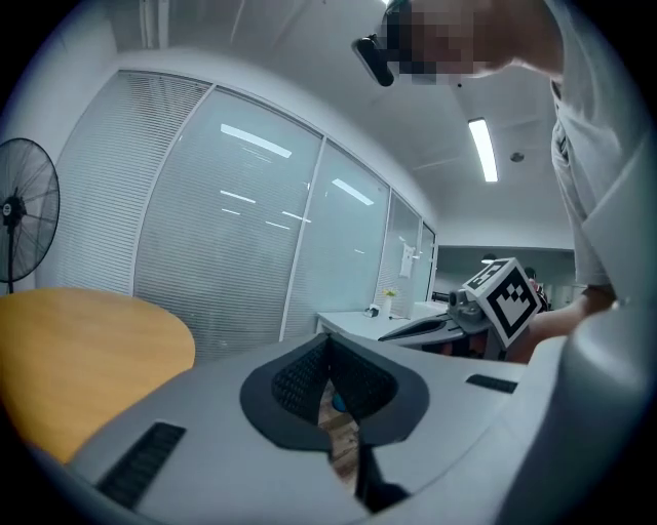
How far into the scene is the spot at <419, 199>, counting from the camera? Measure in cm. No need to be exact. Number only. 238
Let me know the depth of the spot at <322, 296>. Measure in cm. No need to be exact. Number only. 135
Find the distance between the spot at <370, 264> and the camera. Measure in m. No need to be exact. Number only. 1.67
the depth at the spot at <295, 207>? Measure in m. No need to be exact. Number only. 1.14
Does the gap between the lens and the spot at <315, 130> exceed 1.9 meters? nope
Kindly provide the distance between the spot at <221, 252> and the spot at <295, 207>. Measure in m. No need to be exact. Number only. 0.62
